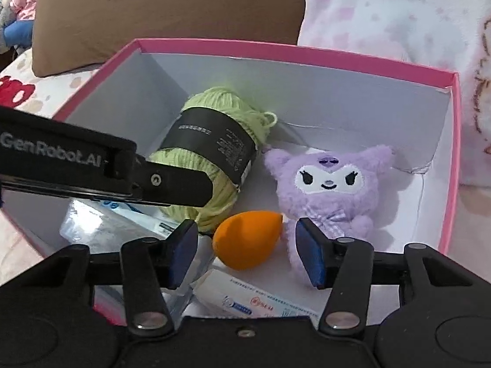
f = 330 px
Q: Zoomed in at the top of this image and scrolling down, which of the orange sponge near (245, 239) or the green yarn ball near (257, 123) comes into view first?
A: The green yarn ball.
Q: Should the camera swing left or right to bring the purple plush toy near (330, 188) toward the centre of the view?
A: Right.
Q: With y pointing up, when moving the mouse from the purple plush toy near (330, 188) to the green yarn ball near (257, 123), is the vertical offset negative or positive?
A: Positive.
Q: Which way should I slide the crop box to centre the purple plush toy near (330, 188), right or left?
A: Right.
